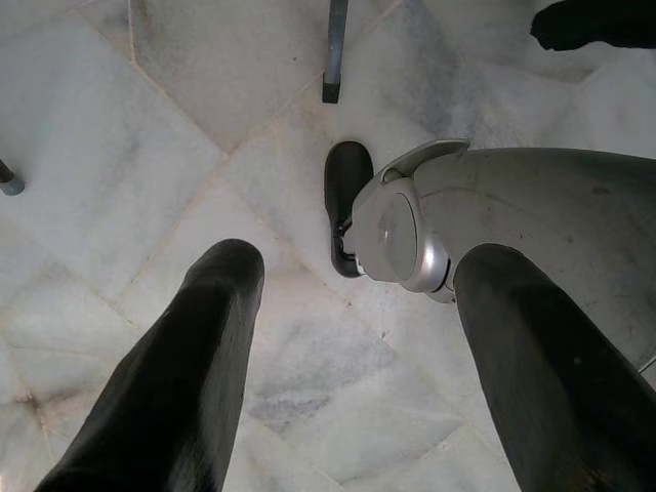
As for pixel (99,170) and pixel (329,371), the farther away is pixel (329,371).
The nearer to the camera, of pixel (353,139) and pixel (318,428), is pixel (353,139).
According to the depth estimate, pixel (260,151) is 0.576 metres from the camera.
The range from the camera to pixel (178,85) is 0.551 metres.
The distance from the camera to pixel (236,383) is 0.078 metres.
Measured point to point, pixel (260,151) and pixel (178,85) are 0.137 metres apart.
